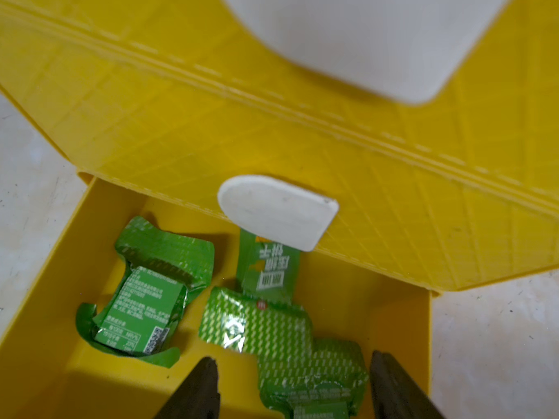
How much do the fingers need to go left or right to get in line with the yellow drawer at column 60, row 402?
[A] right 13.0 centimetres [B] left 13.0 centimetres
[B] left 13.0 centimetres
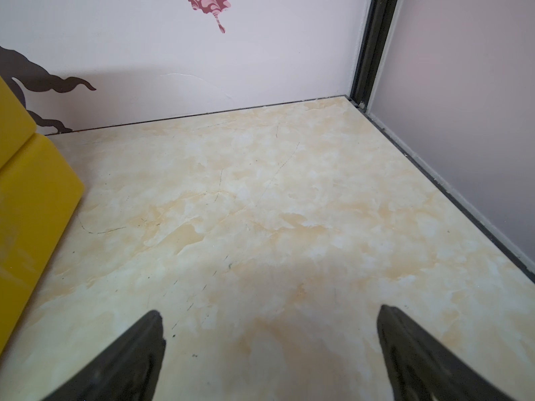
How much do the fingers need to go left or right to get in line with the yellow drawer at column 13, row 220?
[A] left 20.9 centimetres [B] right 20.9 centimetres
[A] left 20.9 centimetres
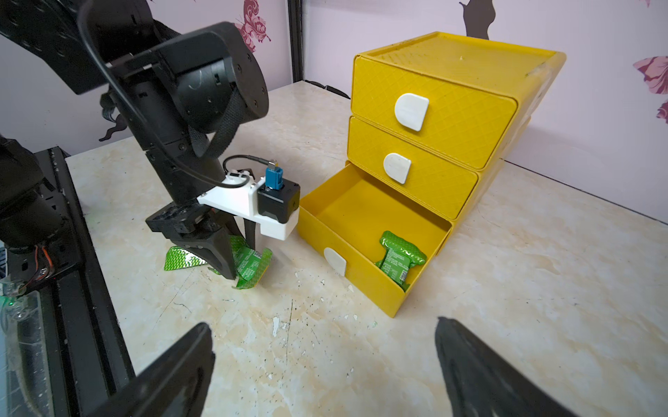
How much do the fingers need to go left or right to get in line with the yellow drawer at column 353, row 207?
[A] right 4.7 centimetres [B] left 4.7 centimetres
[A] right 4.7 centimetres
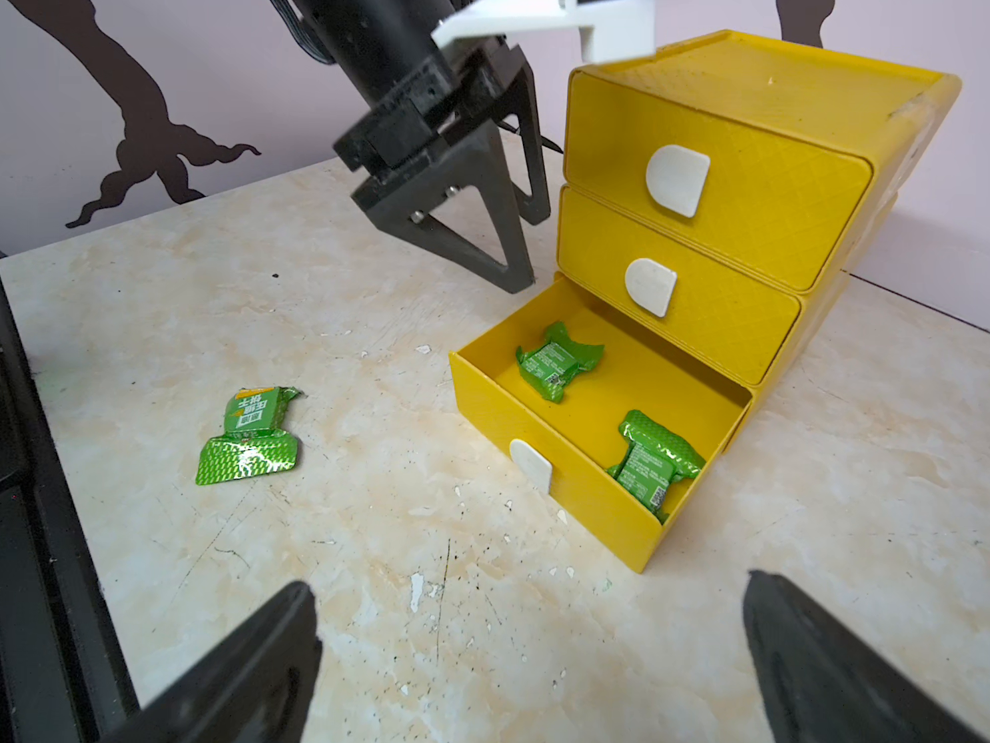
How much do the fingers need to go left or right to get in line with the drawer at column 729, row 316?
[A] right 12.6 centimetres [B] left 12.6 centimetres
[A] right 12.6 centimetres
